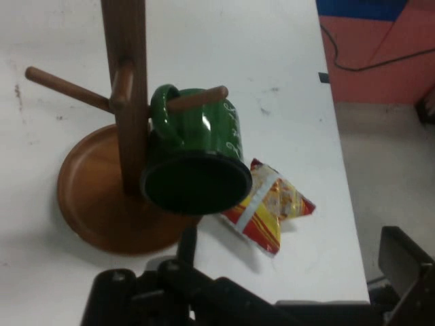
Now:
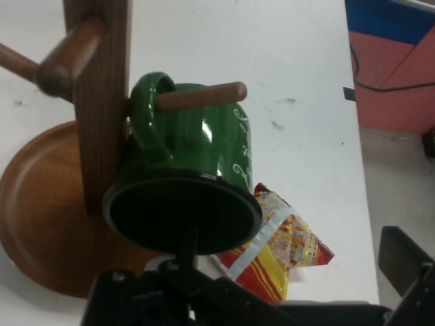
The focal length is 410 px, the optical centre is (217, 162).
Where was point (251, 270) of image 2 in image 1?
[252, 223]
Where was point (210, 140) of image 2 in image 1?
[209, 127]
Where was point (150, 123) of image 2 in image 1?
[166, 121]
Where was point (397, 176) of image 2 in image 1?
[394, 145]
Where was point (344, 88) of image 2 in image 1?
[319, 73]
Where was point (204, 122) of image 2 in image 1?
[203, 115]
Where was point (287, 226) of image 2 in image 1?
[276, 187]
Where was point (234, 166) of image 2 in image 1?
[227, 143]
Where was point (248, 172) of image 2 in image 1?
[238, 147]
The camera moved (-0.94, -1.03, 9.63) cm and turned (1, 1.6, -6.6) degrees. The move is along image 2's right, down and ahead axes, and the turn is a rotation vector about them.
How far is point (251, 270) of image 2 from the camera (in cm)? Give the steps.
Match in image 1: (252, 223)
Lens distortion: small
Corrected for the turn = (252, 223) rotated by (-1, -1.6, 6.6) degrees = (233, 233)
Parallax in y = 233 − 270 = -37 px
Pixels from centre = 233 − 162 = 71 px
Depth = (focal length × move down − pixels from centre × move ahead) / parallax = (410 × (-1.03) − 71 × 9.63) / (-37) = (-422.3 − 683.73) / (-37) = -1106.03 / (-37) = 29.9 cm
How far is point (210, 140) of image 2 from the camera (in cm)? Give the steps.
Match in image 1: (209, 127)
Lens distortion: small
Corrected for the turn = (209, 127) rotated by (-1, -1.6, 6.6) degrees = (201, 133)
Parallax in x = 201 − 210 = -9 px, too small to triangulate
Depth by eye ≈ 22.8 cm
